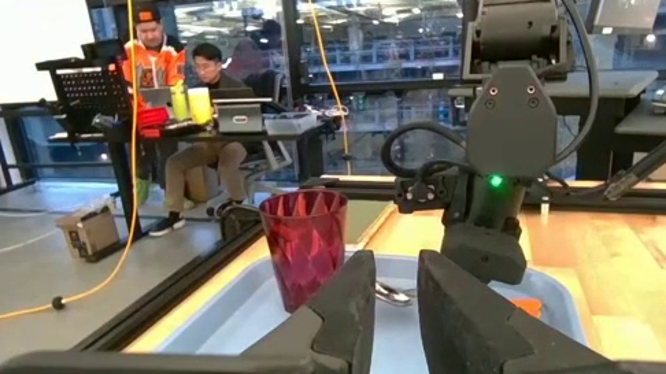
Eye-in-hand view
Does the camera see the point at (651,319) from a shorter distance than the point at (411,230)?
Yep.
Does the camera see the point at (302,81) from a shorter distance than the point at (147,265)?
Nope.
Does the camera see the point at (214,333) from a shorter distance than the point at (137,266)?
Yep.
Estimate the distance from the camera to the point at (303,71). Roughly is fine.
Approx. 3.6 m.
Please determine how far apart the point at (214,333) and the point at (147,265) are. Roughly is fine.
Approx. 2.6 m.
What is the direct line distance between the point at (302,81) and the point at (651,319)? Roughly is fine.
Approx. 3.4 m.
